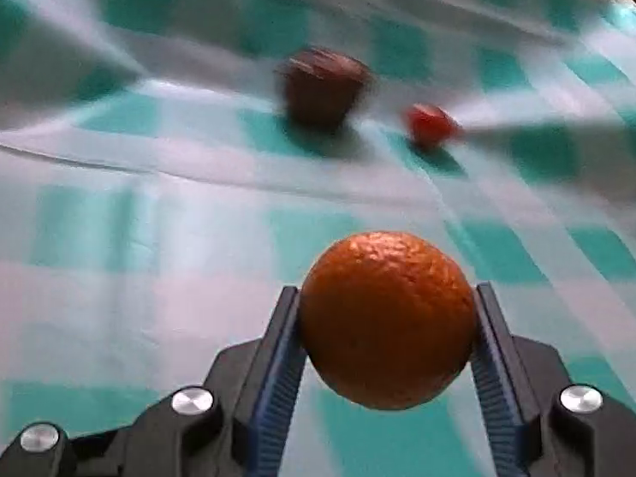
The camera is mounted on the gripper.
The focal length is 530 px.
Q: If you slide a sheet of paper up over the printed photo from its bottom edge, which of the orange located at [384, 318] or the small red fruit located at [432, 128] gets hidden first?
A: the orange
Q: If a photographer sorted just the small red fruit located at [432, 128] and the orange located at [384, 318] into near and far layers, would the orange located at [384, 318] go in the foreground or the background?
A: the foreground
